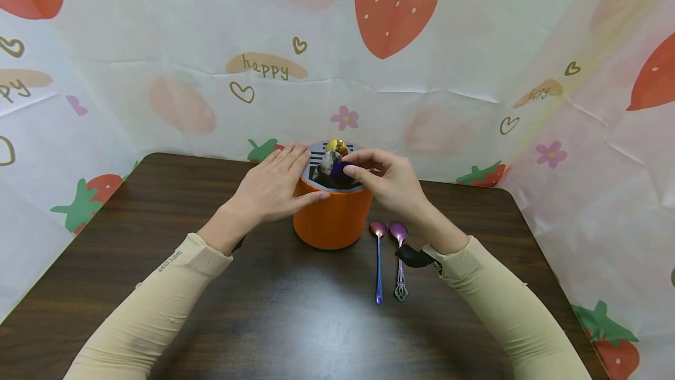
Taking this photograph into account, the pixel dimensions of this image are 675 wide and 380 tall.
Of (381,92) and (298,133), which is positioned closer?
(381,92)

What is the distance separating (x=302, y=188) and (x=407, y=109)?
325 mm

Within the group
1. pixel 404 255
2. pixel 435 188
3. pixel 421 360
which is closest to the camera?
pixel 404 255

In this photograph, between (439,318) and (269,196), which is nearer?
(269,196)

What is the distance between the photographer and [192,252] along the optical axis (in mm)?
338

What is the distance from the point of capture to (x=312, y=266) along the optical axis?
557 mm

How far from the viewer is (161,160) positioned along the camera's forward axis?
0.710 metres

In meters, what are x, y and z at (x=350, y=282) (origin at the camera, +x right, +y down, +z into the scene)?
(0.019, 0.206, 0.542)

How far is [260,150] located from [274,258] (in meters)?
0.331

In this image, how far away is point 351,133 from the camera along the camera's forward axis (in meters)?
0.670

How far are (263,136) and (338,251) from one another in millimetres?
367

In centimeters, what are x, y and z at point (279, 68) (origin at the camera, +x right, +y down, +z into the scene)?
(-12.0, -26.2, 52.5)

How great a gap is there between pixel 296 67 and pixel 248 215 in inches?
13.41

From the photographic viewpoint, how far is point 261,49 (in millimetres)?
507

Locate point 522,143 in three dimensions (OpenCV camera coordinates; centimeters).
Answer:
(47.2, -13.5, 70.4)

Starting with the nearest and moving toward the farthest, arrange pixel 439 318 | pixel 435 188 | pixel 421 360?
pixel 421 360, pixel 439 318, pixel 435 188

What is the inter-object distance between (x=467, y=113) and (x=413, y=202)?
1.220 feet

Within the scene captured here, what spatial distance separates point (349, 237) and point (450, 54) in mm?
430

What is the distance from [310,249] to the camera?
0.582m

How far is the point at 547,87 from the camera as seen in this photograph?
0.594m

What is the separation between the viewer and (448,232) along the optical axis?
358 millimetres

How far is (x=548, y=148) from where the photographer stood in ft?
2.128

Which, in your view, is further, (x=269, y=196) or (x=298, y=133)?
(x=298, y=133)
